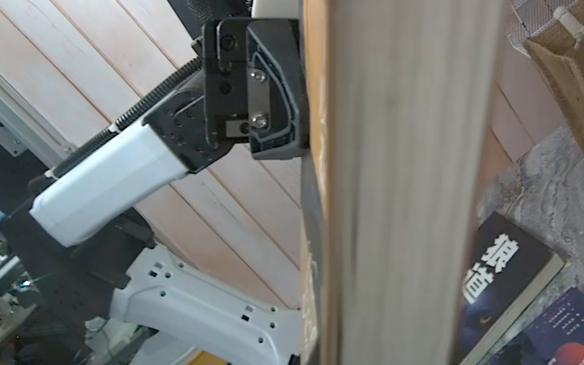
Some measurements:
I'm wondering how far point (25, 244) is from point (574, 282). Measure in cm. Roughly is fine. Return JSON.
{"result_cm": 55}
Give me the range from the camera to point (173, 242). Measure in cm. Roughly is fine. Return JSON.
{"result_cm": 89}
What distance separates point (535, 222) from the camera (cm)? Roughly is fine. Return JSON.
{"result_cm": 58}
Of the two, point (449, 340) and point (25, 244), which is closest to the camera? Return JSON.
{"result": "point (449, 340)"}
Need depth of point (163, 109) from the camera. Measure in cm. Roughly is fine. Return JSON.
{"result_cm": 36}
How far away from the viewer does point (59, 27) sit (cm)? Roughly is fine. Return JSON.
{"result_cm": 74}
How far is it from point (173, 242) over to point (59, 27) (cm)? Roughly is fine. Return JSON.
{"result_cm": 38}
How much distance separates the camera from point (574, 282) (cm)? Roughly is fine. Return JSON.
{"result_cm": 48}
